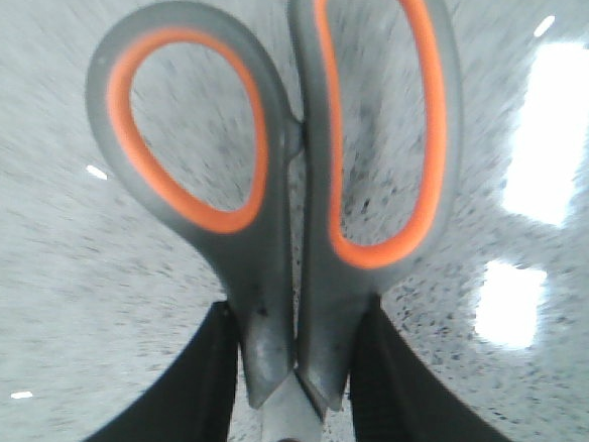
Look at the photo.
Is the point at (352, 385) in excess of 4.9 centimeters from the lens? yes
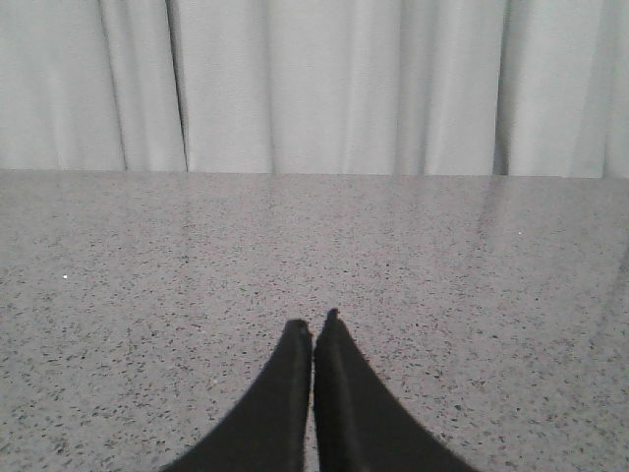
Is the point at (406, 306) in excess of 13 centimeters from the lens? yes
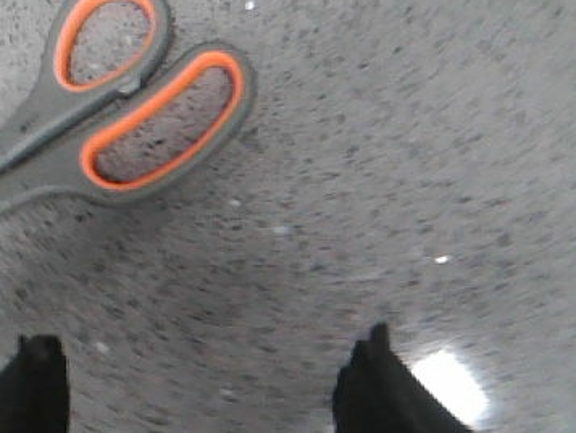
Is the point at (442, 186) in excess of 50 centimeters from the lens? no
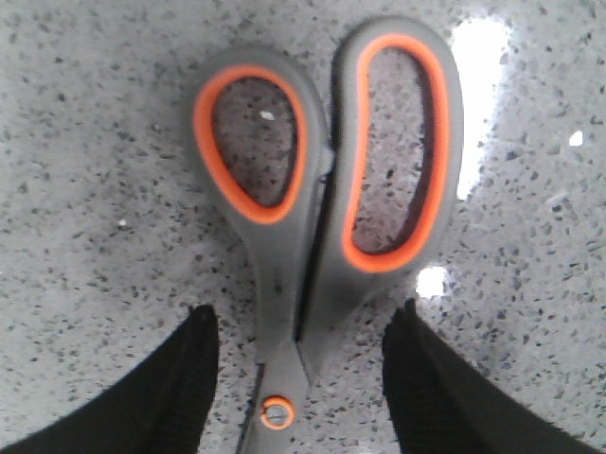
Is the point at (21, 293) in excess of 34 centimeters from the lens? no
